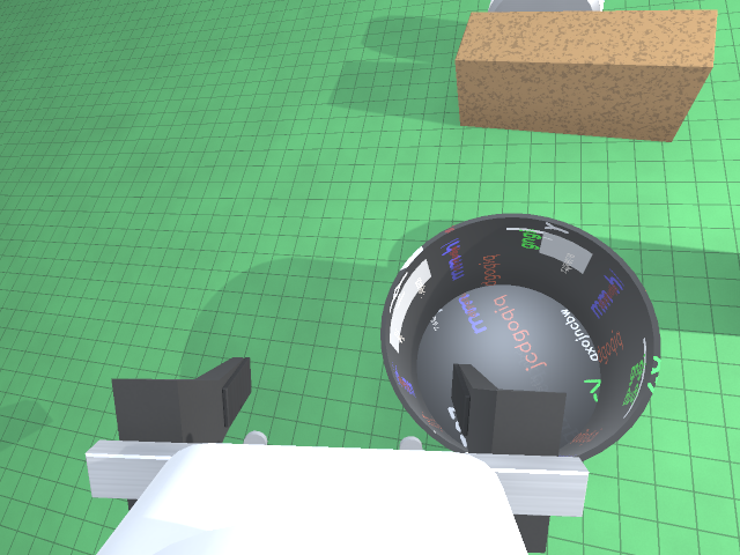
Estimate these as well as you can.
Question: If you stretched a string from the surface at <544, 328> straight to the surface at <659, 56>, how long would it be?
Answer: 19 cm

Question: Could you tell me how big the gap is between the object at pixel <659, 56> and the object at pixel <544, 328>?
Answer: 13 cm

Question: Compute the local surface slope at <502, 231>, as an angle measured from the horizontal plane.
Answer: 90 deg

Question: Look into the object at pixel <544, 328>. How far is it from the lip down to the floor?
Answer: 9 cm

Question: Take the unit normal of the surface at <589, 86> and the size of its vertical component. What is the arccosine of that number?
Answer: 90 deg

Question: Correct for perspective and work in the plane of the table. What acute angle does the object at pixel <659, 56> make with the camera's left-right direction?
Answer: 19 deg

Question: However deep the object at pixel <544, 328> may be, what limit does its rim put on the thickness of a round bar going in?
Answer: 12 cm

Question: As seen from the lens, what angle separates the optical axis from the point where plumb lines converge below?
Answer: 28 deg

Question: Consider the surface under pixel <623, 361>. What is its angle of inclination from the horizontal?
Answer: 88 deg

